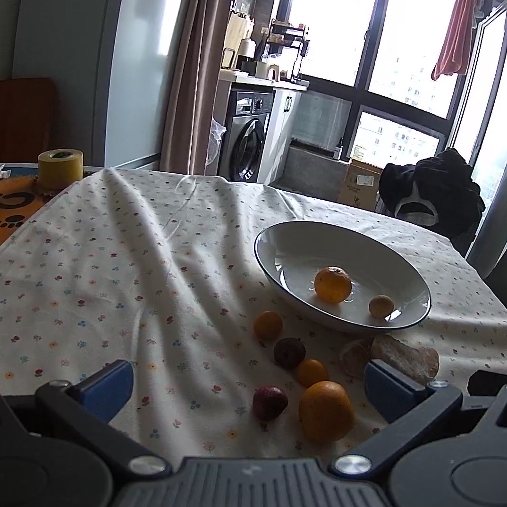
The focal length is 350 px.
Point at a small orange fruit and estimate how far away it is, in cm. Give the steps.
Pixel: (333, 286)
Endpoints: (314, 285), (351, 285)
Span in the image = 351 - 314 = 37 px
True span ~ 3.9 cm
Depth = focal length * true span / span in the image = 350 * 3.9 / 37 = 36.9 cm
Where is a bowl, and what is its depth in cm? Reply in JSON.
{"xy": [289, 250], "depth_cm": 41.6}
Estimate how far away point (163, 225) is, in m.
0.446
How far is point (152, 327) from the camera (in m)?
0.290
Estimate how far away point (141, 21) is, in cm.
82.6
